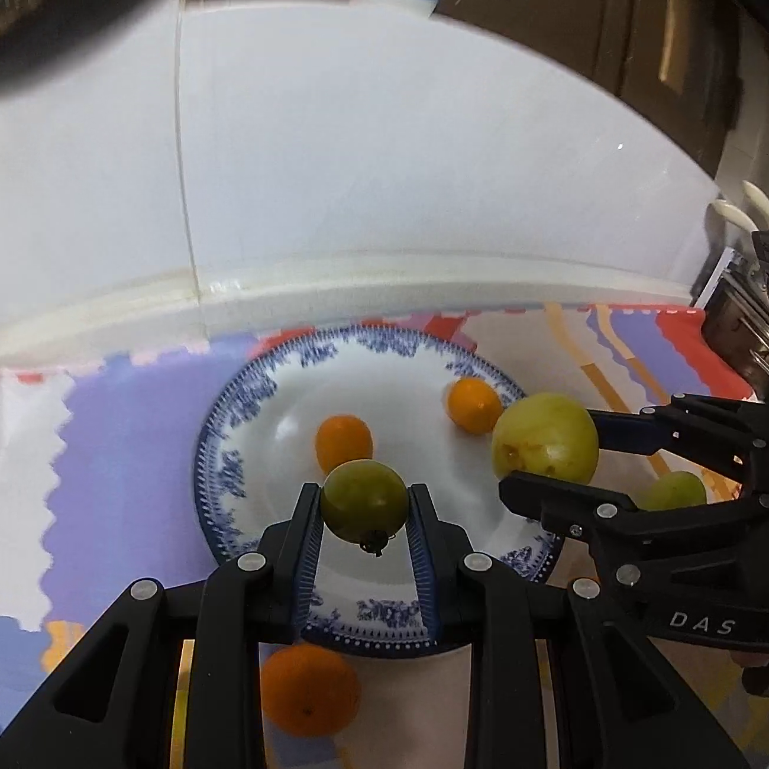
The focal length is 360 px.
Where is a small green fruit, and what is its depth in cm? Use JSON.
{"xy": [365, 500], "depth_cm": 10.2}
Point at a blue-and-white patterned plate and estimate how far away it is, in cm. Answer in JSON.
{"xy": [243, 407], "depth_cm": 21.3}
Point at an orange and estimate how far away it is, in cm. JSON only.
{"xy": [309, 690], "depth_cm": 10.0}
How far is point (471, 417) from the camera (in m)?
0.214
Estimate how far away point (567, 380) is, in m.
0.279
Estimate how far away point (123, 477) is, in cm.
18.0
